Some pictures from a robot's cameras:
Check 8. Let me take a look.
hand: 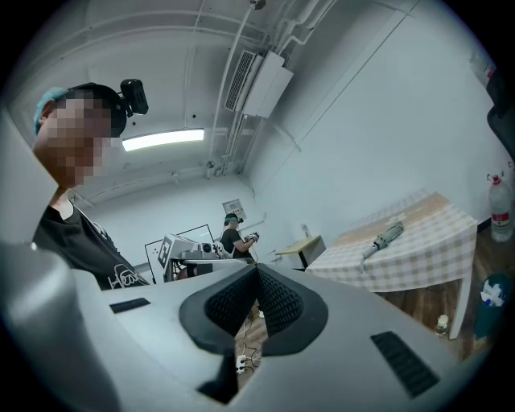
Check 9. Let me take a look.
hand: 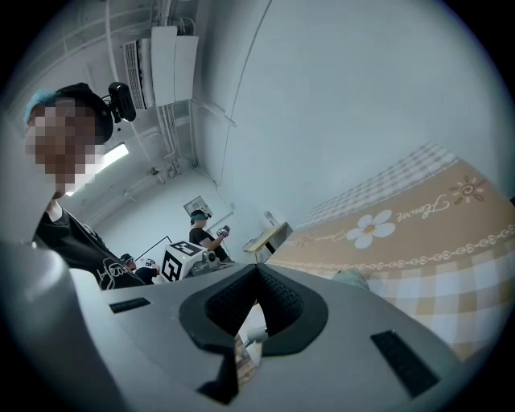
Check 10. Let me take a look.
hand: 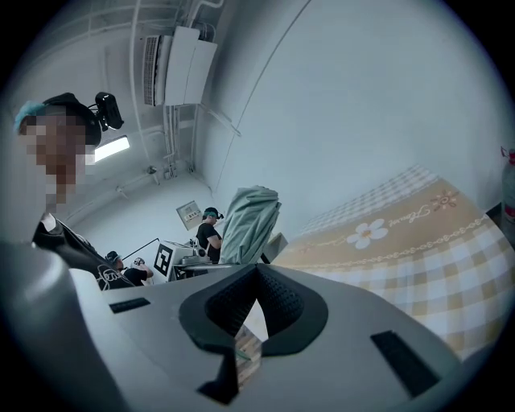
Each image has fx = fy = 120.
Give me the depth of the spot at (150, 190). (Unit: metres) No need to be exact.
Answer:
Estimated at 2.3 m.
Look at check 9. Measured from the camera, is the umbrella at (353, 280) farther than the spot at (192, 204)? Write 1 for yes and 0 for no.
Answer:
0
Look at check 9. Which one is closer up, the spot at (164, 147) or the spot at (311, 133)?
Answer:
The spot at (311, 133) is closest.
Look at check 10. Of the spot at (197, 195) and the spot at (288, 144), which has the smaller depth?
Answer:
That's the spot at (288, 144).
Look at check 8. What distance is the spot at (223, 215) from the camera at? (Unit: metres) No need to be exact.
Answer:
About 2.8 m.
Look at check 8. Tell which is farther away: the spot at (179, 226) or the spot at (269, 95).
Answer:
The spot at (179, 226) is farther.
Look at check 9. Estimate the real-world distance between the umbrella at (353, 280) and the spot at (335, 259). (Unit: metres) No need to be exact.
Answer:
Looks like 0.2 m.
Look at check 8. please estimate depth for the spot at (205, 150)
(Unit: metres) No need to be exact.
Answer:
That's 2.6 m.
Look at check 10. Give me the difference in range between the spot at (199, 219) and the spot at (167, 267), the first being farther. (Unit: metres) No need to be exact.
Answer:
It's 2.4 m farther away.
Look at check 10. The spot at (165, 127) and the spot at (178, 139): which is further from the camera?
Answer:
I think the spot at (178, 139).
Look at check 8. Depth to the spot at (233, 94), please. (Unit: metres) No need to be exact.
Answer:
I'd say 1.4 m.
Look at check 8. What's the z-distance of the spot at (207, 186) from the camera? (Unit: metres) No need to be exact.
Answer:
About 3.0 m from the camera.
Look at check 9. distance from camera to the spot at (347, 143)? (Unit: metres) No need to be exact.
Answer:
0.6 m, roughly.
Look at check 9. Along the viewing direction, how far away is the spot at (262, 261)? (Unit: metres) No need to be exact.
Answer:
Roughly 2.6 m from the viewpoint.
